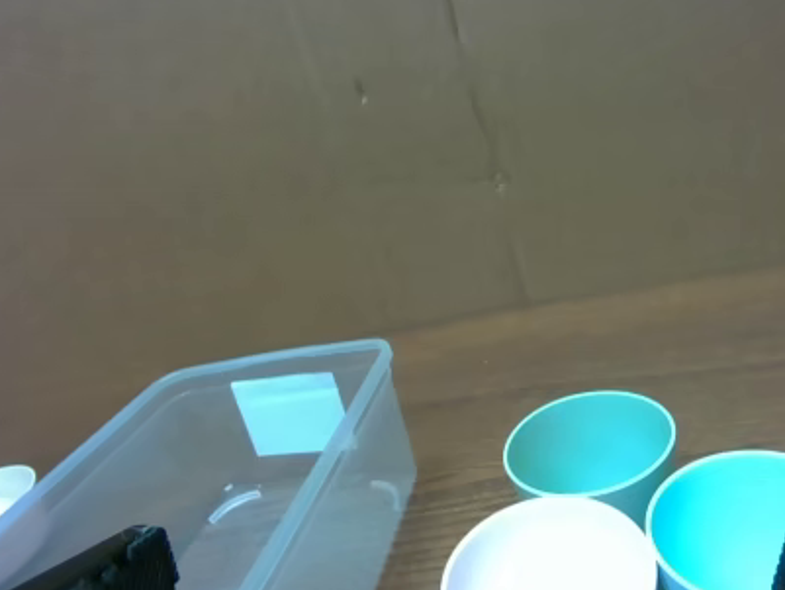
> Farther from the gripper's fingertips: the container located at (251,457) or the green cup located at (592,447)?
the container
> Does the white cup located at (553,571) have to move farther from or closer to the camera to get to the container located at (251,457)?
farther
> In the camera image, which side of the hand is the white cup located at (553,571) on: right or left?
right
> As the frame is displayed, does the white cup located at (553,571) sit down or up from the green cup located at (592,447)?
down
